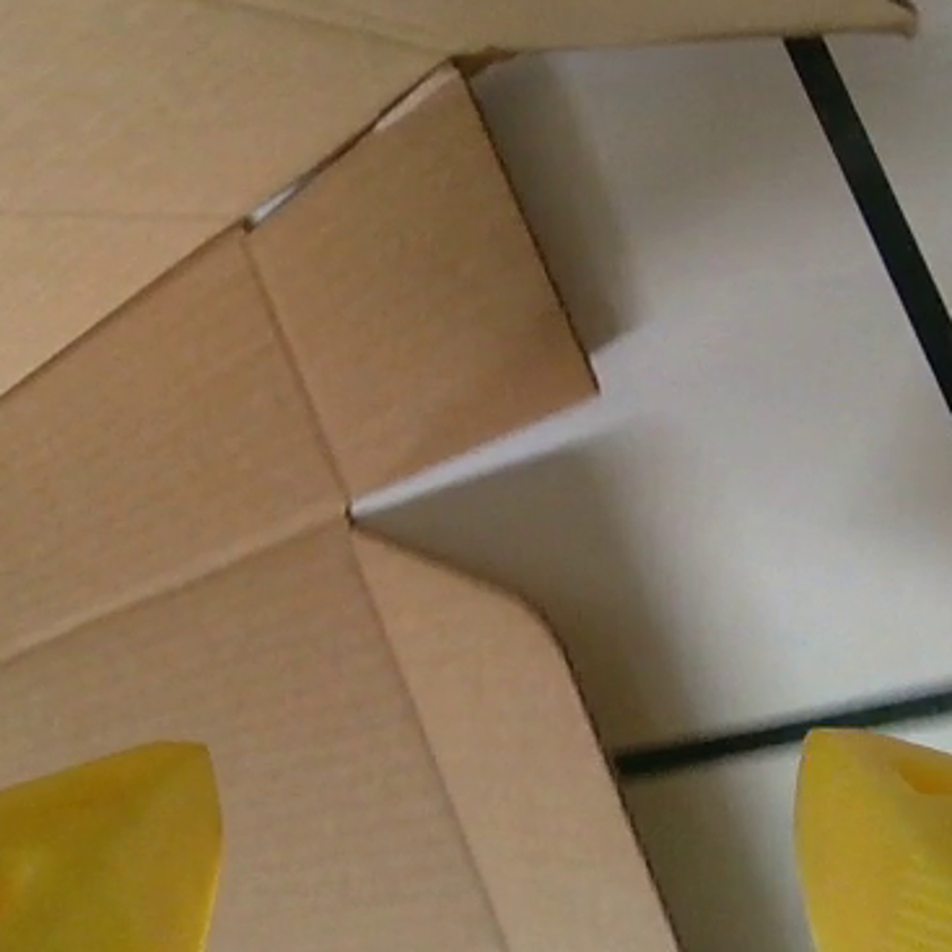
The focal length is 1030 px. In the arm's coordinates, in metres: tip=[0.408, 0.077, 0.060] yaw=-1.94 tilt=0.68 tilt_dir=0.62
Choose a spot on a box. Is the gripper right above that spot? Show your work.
Box: pixel (286, 299)
Going straight down, the gripper lands at: (700, 645)
Offset right in the image ~ -0.068 m
Offset up in the image ~ 0.045 m
Image right, in the arm's axes = (cos(yaw), sin(yaw)) = (cos(-1.94), sin(-1.94)) = (-0.361, -0.933)
Image up, in the arm's axes = (-sin(yaw), cos(yaw)) = (0.933, -0.361)
Move = offset right * image right + offset up * image up = -0.068 * (-0.361, -0.933) + 0.045 * (0.933, -0.361) = (0.067, 0.047) m
New position = tip + move = (0.408, 0.077) + (0.067, 0.047) = (0.475, 0.124) m
Distance to move = sqrt(0.067**2 + 0.047**2) = 0.082 m
Lined up (within 0.02 m)? 0.082 >= 0.02, so no
